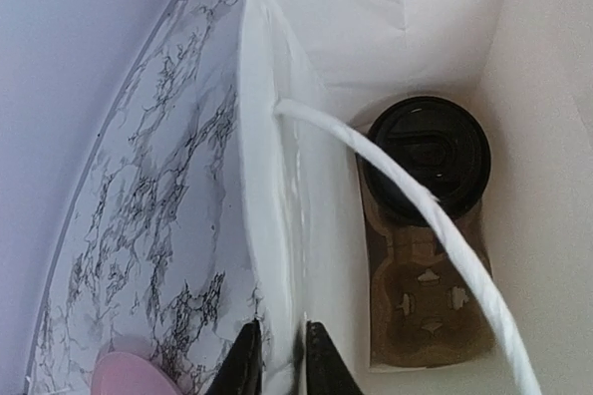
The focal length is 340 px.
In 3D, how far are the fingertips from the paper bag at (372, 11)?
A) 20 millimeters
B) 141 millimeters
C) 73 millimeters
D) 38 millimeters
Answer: B
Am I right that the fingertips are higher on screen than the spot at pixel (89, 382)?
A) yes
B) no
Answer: A
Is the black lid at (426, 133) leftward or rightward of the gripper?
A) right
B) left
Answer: A
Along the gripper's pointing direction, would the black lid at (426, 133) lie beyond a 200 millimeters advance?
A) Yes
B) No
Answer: B
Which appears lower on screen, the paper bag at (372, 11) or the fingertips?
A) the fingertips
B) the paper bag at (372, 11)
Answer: A
